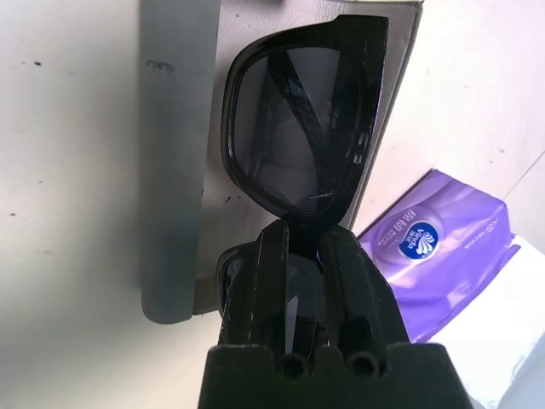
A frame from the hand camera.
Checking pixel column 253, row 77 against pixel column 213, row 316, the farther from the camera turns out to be pixel column 213, row 316.
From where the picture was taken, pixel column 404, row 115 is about 214 millimeters away.
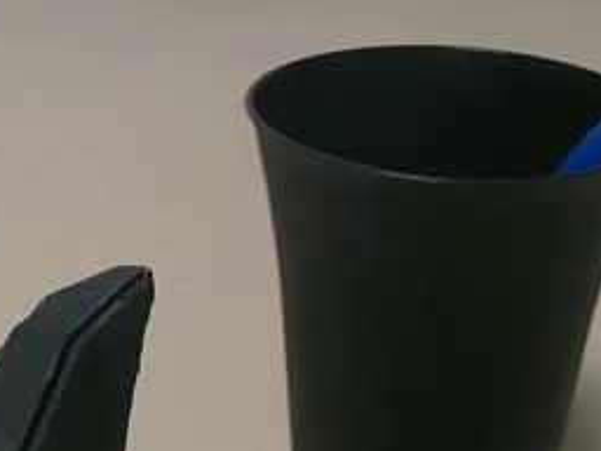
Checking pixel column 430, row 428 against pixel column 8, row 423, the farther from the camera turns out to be pixel column 430, row 428.
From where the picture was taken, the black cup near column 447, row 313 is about 171 millimeters away.
